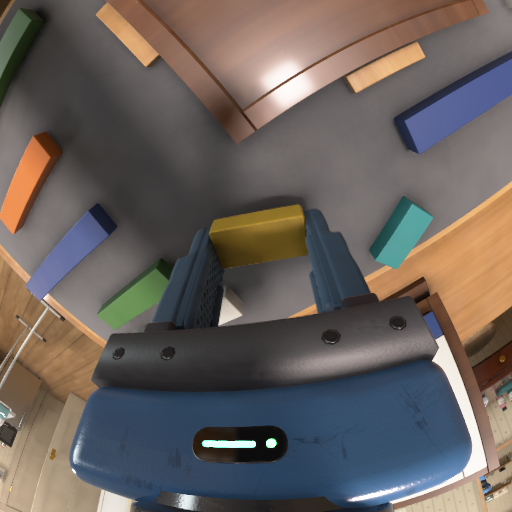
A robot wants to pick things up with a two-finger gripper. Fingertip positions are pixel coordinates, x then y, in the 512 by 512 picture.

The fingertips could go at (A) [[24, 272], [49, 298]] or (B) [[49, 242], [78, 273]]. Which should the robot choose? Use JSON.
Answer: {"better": "B", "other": "off_balance"}

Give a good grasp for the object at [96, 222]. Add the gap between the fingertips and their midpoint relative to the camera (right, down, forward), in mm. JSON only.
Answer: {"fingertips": [[47, 239], [80, 276]], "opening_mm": 48, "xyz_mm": [-179, 2, 195]}

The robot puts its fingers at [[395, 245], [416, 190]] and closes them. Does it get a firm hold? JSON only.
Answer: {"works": false, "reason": "finger_hits_object"}

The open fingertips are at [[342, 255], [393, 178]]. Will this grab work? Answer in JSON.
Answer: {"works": false, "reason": "misses"}

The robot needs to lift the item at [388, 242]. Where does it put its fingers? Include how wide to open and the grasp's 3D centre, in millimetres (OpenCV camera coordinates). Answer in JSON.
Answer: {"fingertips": [[364, 219], [423, 242]], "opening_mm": 63, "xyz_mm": [108, -18, 178]}

